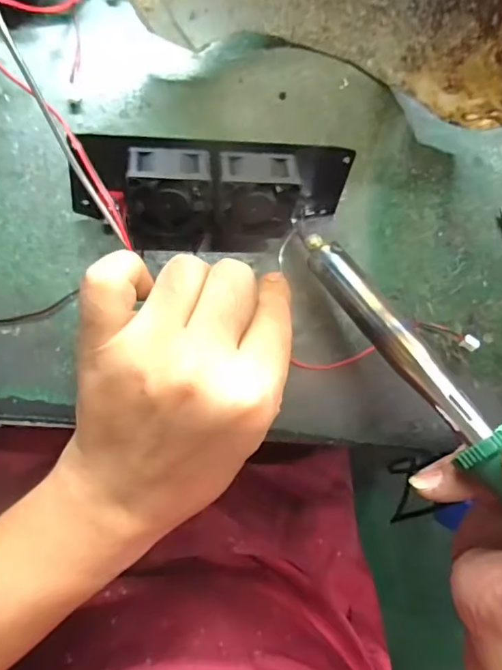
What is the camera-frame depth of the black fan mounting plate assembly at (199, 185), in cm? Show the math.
Opposite edges: (78, 139), (355, 153)
True span across the line of sight ~ 14.6 cm
Span in the image = sqrt((355 - 78)**2 + (153 - 139)**2) = 277 px
Focal length ~ 500 px
Distance = focal length * true span / span in the image = 500 * 14.6 / 277 = 26.4 cm
